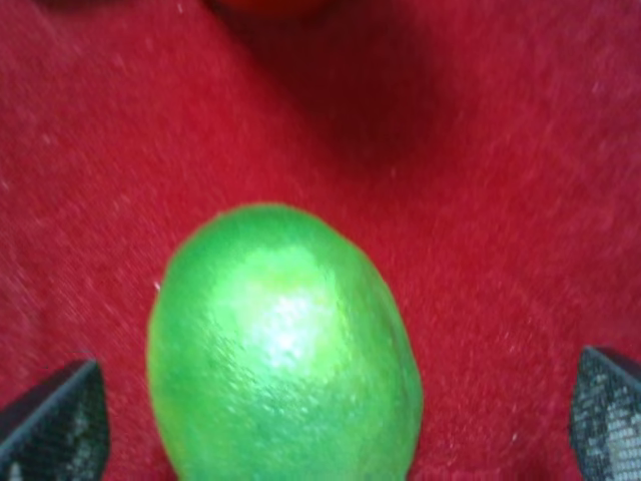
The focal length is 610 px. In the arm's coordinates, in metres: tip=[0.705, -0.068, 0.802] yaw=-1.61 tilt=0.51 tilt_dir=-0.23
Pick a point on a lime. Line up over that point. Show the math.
Lime: at (285, 351)
Where the gripper would land: (331, 390)
Gap right in the image ≈ -0.009 m
Gap up in the image ≈ 0.008 m
Image right, in the arm's axes = (cos(yaw), sin(yaw)) = (cos(-1.61), sin(-1.61)) = (-0.039, -0.999)
Image up, in the arm's axes = (-sin(yaw), cos(yaw)) = (0.999, -0.039)
Move = gap right × image right + gap up × image up = -0.009 × (-0.039, -0.999) + 0.008 × (0.999, -0.039) = (0.008, 0.009) m
New position = tip + move = (0.705, -0.068) + (0.008, 0.009) = (0.713, -0.059) m
Length of the move = √(0.008² + 0.009²) = 0.012 m
Lined up already (within 0.02 m)? 0.012 < 0.02, so yes
